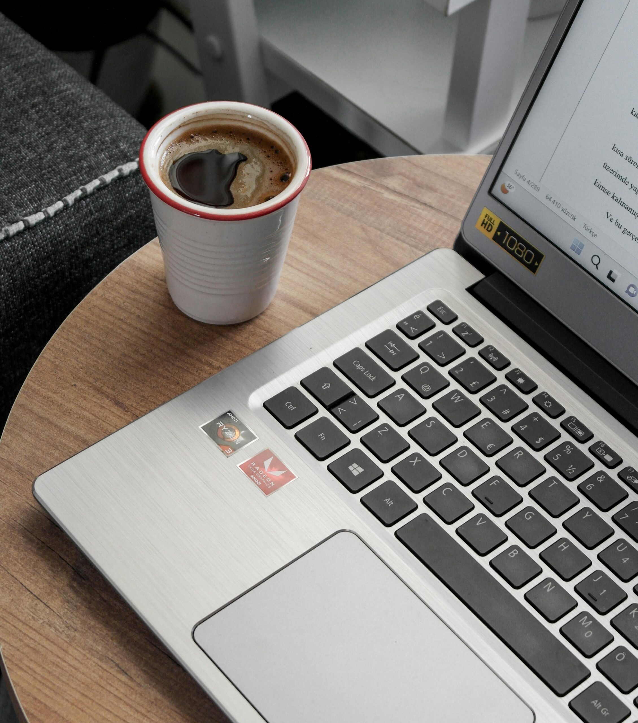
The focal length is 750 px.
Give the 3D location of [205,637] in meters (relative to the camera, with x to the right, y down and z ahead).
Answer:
(-0.06, 0.14, 0.37)

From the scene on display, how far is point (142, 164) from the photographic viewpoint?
0.43 meters

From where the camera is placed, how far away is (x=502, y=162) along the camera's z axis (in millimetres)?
486

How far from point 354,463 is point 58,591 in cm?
18

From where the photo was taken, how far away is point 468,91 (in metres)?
0.87

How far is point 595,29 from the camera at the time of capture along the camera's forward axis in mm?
413

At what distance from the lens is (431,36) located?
3.37 ft

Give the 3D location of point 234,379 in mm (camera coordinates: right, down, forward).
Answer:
(-53, 11, 470)

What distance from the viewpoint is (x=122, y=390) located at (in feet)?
1.59

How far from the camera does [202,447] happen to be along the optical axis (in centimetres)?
44

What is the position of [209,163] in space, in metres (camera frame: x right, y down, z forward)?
(-0.07, -0.12, 0.46)

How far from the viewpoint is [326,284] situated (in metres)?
0.55

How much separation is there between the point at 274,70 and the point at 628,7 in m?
0.71

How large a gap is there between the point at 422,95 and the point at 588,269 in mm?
607

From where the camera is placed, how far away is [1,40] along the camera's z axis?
767 millimetres

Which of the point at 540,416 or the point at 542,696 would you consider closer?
the point at 542,696

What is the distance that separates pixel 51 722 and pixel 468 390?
0.29 metres

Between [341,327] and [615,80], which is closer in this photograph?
[615,80]

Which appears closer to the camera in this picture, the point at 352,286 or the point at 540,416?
the point at 540,416

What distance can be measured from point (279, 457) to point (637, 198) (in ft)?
0.83

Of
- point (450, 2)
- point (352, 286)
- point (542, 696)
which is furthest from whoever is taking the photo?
point (450, 2)

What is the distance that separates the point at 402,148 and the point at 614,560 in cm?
69

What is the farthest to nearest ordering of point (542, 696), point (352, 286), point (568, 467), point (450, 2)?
point (450, 2) > point (352, 286) > point (568, 467) > point (542, 696)
